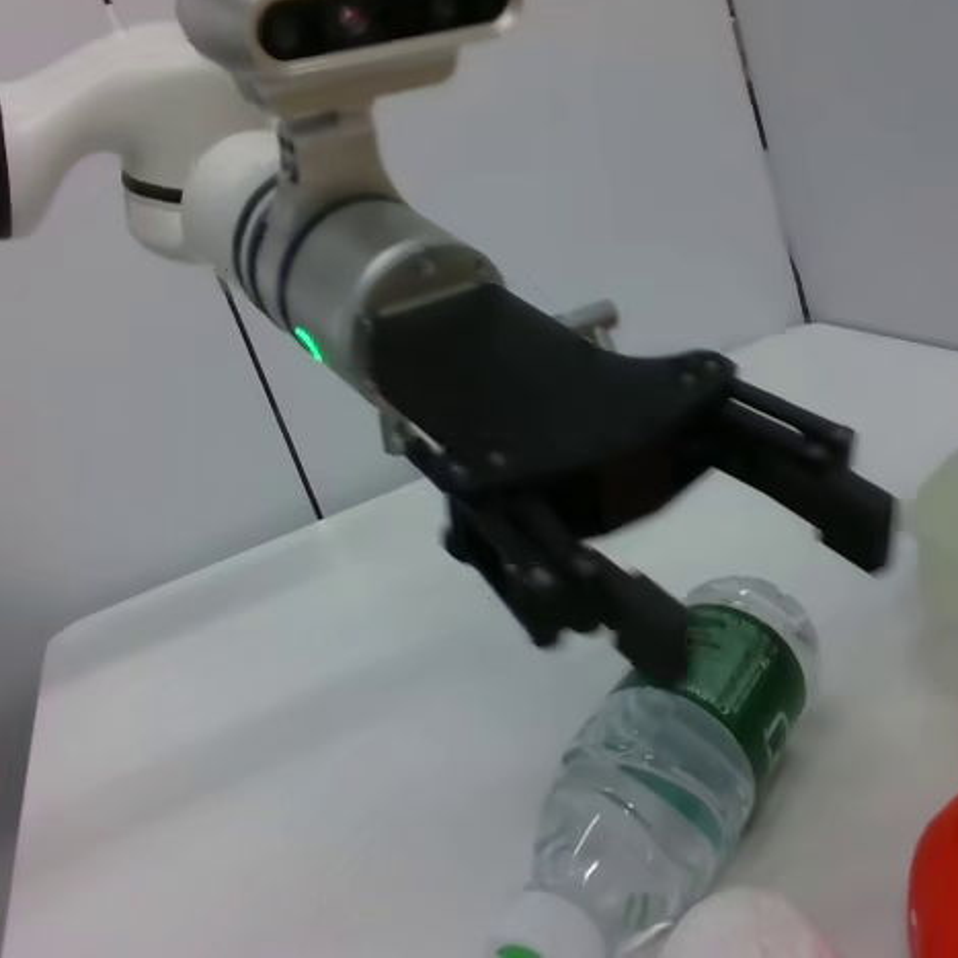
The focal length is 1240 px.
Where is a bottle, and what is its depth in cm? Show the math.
Location: (649, 809)
Opposite edges: (572, 740), (745, 825)
Size in pixels = √((745 - 572)² + (825 - 740)²) = 193 px
True size ≈ 6.1 cm
Distance = focal length × true size / size in pixels = 1240 × 6.1 / 193 = 39.2 cm
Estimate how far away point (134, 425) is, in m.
0.827
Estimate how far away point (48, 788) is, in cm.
61.8
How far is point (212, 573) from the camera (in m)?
0.839
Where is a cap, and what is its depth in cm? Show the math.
Location: (544, 926)
Opposite edges: (497, 925), (595, 925)
Size in pixels = 595 - 497 = 98 px
True size ≈ 2.8 cm
Distance = focal length × true size / size in pixels = 1240 × 2.8 / 98 = 35.4 cm
